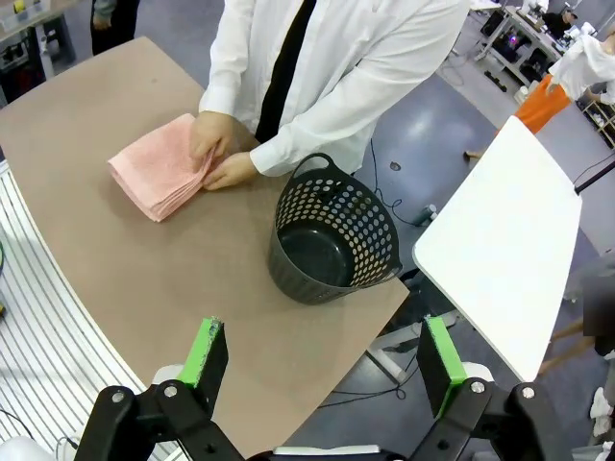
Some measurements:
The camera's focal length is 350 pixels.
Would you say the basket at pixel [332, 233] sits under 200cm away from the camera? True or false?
true
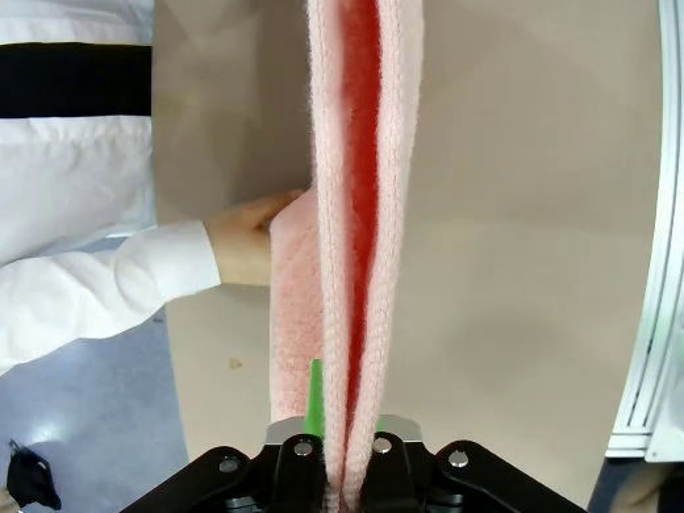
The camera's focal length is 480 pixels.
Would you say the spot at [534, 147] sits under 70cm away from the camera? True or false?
true
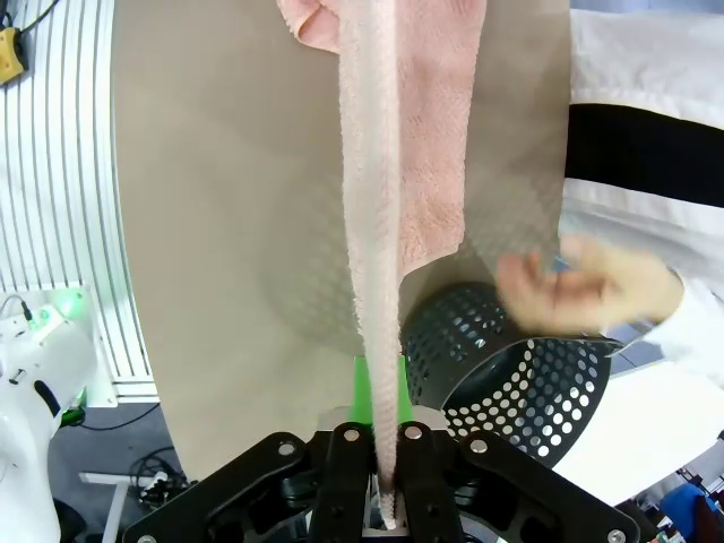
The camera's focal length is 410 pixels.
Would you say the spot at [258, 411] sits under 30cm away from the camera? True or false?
false
